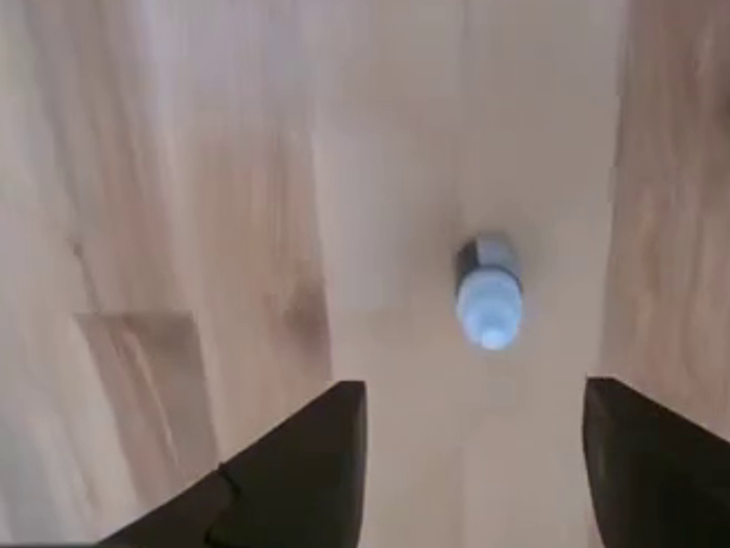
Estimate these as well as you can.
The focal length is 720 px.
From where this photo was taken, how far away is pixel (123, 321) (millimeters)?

The range from the camera to pixel (123, 321) is 242 millimeters.

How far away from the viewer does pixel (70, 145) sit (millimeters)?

Pixel (70, 145) is at a depth of 219 millimeters.

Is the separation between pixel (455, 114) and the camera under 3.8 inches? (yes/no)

no

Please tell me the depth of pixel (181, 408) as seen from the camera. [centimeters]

The distance from the camera to pixel (181, 408) is 25.4 centimeters.

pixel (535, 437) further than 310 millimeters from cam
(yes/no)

no

